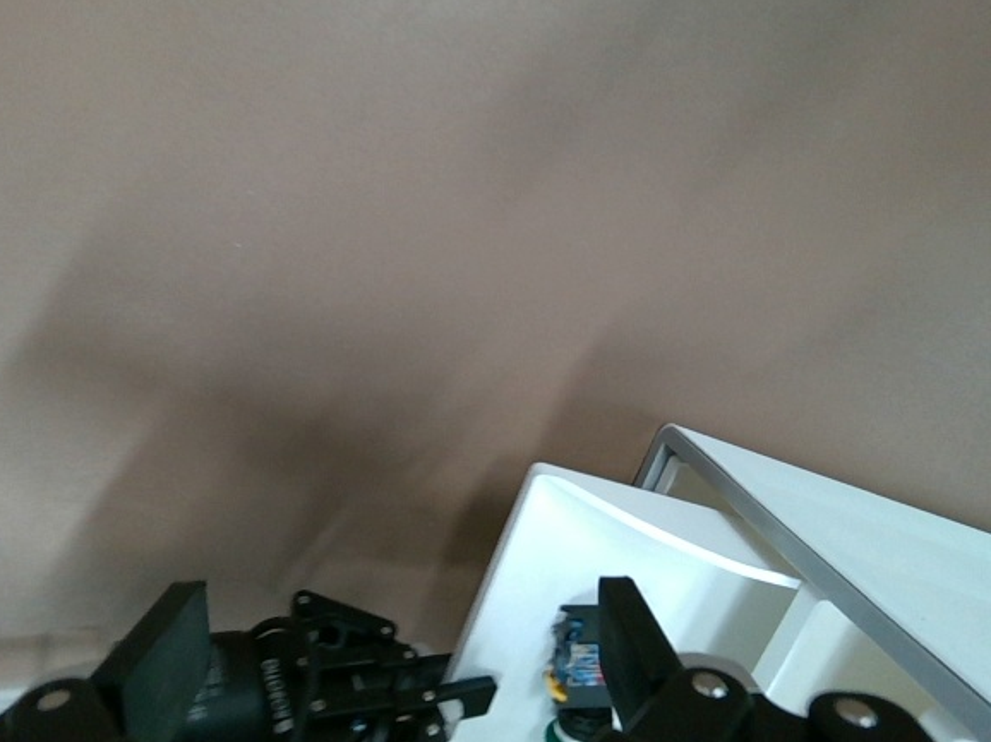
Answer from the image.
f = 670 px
claw alignment to the button at (583, 664) (mm; positive means left and down)	[-79, 111]
the button at (583, 664) camera depth (mm)	320
